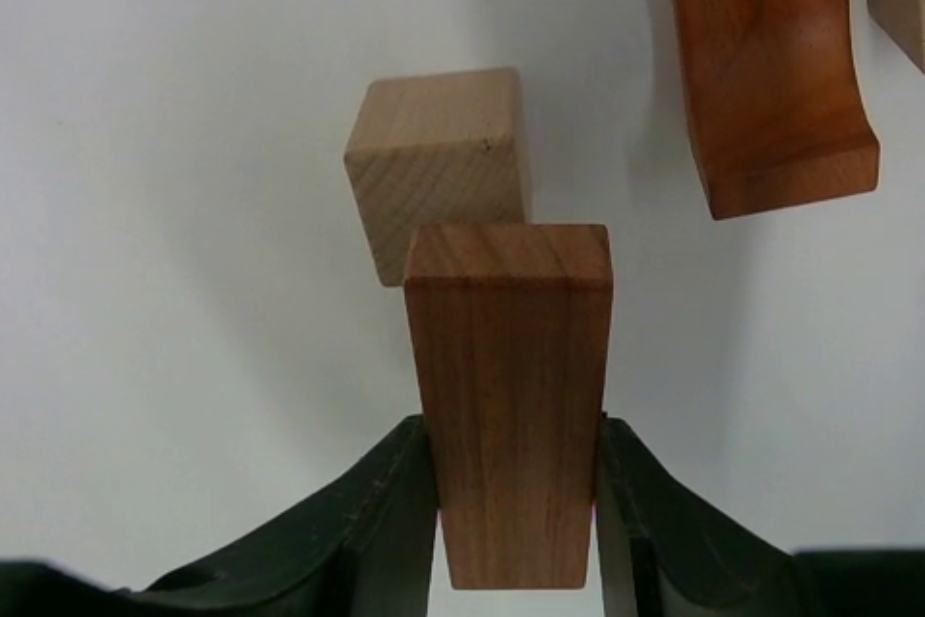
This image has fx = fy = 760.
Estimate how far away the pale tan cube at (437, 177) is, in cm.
13.4
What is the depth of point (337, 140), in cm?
15.8
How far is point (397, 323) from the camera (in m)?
0.193
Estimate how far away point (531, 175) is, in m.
0.165
